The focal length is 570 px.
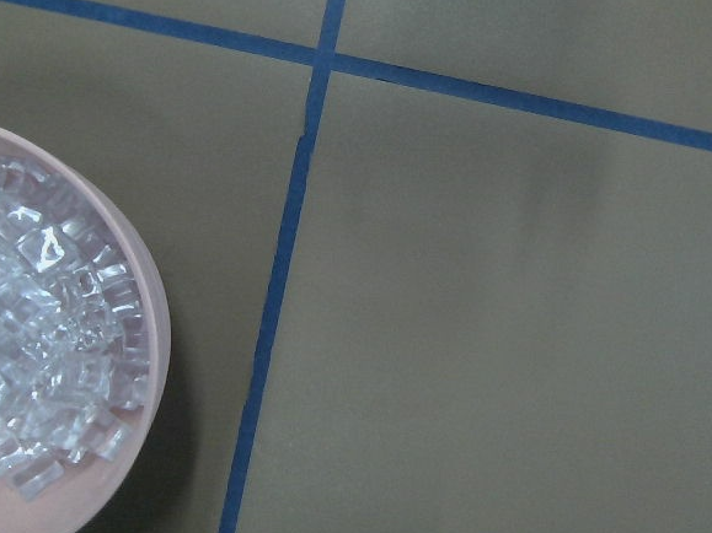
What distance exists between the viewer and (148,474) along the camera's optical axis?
34.3 centimetres

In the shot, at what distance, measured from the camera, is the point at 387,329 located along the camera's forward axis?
0.334 m

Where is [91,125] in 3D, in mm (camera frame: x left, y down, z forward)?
(152, -81, 329)

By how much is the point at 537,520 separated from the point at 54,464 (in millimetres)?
273

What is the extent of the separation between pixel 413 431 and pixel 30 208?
0.238m

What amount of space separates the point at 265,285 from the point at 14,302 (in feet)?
0.414

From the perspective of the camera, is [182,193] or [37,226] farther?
[182,193]

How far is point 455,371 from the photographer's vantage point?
0.335 metres

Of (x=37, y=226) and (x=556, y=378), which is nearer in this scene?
(x=37, y=226)

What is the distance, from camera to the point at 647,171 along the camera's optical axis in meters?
0.324

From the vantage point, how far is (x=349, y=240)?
33.1 centimetres

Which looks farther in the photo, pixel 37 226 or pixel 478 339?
pixel 478 339

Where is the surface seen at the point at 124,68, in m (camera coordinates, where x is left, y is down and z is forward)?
(0.132, -0.113, 0.326)

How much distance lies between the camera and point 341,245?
0.331 meters

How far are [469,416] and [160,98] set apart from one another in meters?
0.258

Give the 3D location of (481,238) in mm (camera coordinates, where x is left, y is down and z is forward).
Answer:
(-73, -16, 329)

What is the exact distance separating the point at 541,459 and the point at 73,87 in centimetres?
34.9

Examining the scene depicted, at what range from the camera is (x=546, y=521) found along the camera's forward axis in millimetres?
339

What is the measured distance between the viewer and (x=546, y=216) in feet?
1.074

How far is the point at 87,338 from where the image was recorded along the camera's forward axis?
0.283 meters

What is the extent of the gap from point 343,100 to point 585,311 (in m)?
0.186
